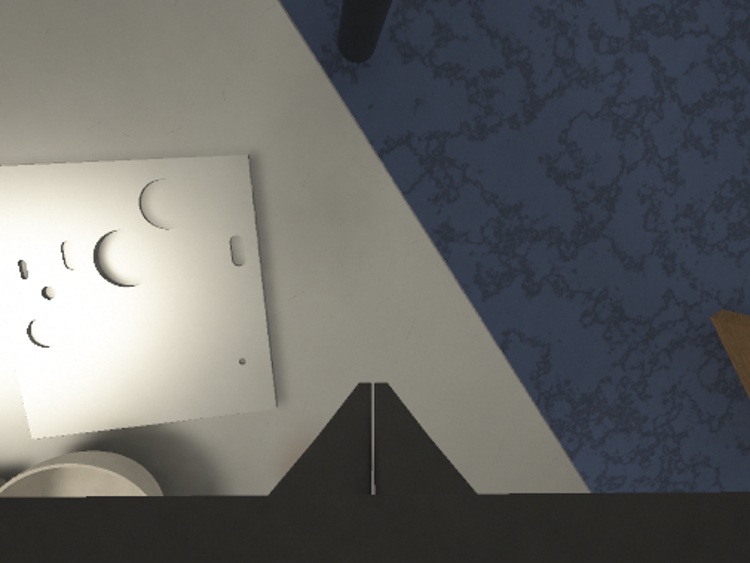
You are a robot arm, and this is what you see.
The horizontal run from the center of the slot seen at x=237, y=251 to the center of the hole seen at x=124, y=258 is 0.086 m.
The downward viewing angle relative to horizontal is 78 deg.
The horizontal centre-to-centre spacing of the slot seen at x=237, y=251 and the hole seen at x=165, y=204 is 0.064 m.
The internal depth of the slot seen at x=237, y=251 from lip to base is 0.006 m.
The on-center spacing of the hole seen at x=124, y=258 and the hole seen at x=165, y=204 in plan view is 0.054 m.
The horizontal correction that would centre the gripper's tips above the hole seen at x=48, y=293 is 0.222 m.
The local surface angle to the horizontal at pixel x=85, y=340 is 0 deg.
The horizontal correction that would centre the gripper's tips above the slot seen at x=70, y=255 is 0.204 m.
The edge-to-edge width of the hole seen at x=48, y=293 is 0.011 m.
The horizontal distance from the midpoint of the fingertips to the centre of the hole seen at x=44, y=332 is 0.233 m.
